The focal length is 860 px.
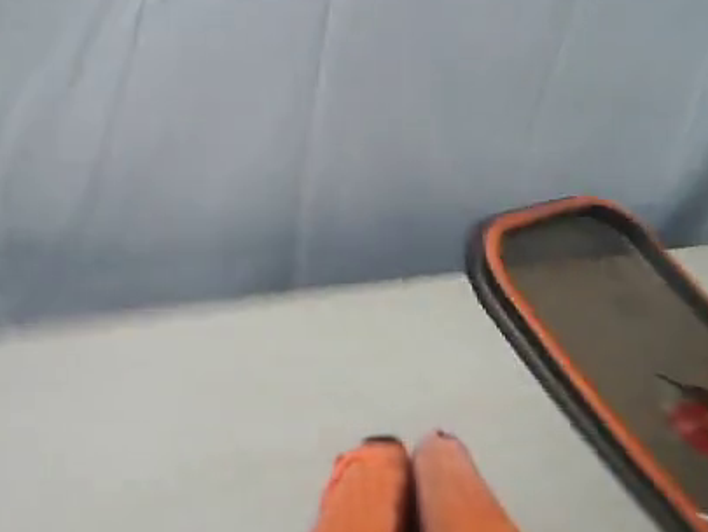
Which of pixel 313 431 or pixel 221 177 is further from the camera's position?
pixel 221 177

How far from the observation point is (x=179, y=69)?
67.2 centimetres

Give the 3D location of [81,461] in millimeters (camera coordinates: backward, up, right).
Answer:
(-527, -117, -163)

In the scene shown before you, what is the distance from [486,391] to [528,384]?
4.4 centimetres

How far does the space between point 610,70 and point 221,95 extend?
40.8cm

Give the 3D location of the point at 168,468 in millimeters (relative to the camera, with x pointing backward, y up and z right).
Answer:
(-535, -124, -113)

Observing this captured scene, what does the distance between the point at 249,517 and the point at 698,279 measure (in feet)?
2.12

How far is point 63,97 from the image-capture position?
0.65 metres

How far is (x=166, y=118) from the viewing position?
689mm

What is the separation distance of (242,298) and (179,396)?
23.2 centimetres

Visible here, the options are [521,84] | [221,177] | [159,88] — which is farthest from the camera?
[521,84]

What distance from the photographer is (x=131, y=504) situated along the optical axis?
506 mm

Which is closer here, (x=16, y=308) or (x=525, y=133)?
(x=16, y=308)

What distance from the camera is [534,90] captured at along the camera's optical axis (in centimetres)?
83.3

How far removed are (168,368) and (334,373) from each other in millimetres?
121

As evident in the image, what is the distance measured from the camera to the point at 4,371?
1.888 ft

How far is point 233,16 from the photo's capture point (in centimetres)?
66.8

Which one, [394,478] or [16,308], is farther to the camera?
[16,308]

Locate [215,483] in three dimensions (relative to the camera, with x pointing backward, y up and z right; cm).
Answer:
(-53.1, -13.3, -8.4)

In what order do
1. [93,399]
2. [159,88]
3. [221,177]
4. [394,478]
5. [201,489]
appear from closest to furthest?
[394,478] < [201,489] < [93,399] < [159,88] < [221,177]

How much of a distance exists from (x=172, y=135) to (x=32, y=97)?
106mm

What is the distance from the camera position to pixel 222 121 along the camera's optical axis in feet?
2.33

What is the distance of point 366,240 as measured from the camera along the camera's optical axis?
2.771ft
